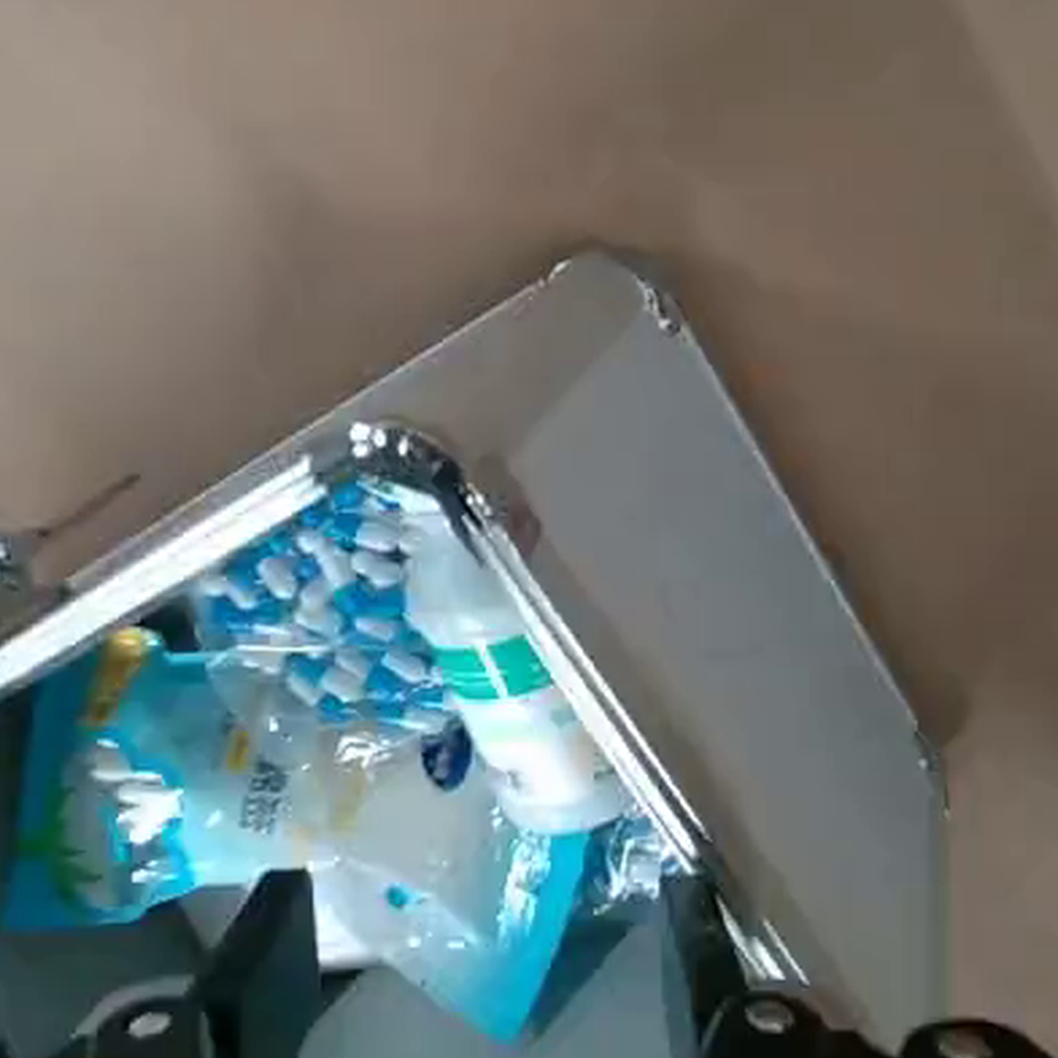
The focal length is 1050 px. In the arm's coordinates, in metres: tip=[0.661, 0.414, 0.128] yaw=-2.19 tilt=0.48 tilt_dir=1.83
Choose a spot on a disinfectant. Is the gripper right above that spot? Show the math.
Disinfectant: pixel (511, 700)
Spot straight below the gripper: (678, 540)
Error right in the image ≈ -0.024 m
Error up in the image ≈ -0.015 m
Image right, in the arm's axes = (cos(yaw), sin(yaw)) = (cos(-2.19), sin(-2.19)) = (-0.580, -0.814)
Image up, in the arm's axes = (-sin(yaw), cos(yaw)) = (0.814, -0.580)
Move = error right × image right + error up × image up = -0.024 × (-0.580, -0.814) + (-0.015) × (0.814, -0.580) = (0.002, 0.028) m
Target = tip + move = (0.661, 0.414) + (0.002, 0.028) = (0.663, 0.442) m
Distance to move = √(0.002² + 0.028²) = 0.028 m
Lined up (within 0.02 m)? 0.028 ≥ 0.02, so no
